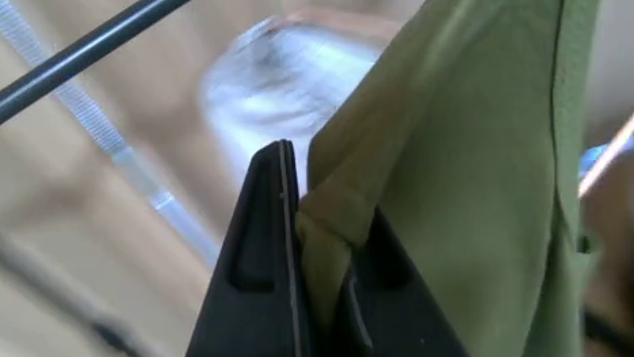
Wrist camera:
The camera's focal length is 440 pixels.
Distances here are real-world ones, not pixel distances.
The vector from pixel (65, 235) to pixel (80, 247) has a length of 3.7 cm.
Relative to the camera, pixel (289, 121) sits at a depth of 46.1 cm.
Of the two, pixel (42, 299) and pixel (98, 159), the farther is pixel (42, 299).
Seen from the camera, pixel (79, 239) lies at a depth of 67.9 cm.
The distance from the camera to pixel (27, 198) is 60.1 cm.
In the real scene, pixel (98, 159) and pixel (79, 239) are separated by 17.0 cm, point to point.
